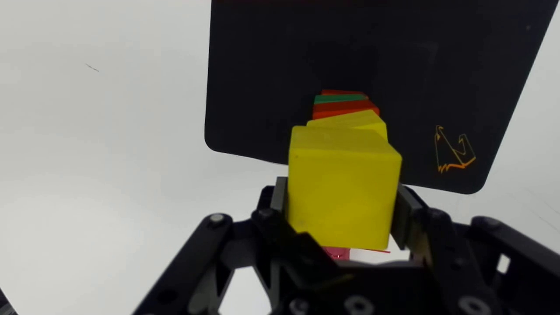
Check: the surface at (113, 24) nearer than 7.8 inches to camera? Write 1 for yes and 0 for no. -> 0
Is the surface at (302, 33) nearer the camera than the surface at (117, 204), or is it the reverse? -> The surface at (302, 33)
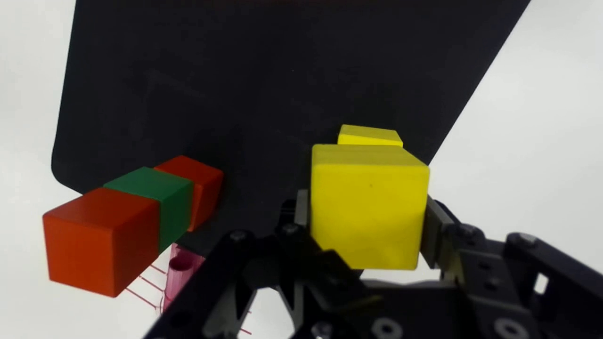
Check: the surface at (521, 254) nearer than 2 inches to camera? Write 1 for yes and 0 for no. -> 0
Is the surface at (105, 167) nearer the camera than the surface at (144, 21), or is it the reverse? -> The surface at (144, 21)
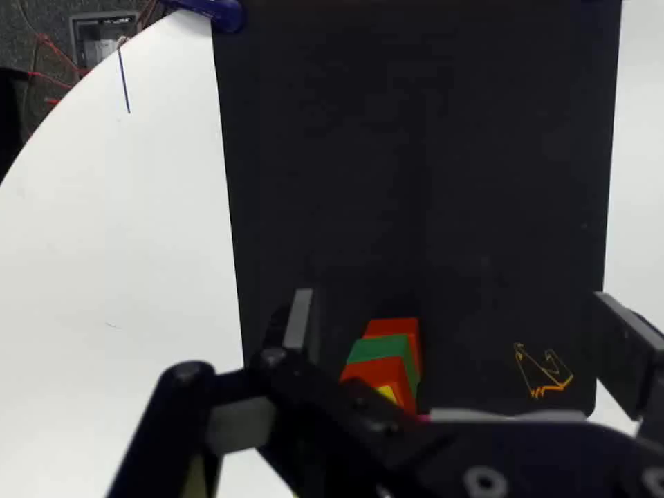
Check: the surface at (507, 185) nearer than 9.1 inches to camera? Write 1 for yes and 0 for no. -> 0
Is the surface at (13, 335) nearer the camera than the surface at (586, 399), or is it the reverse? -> The surface at (586, 399)
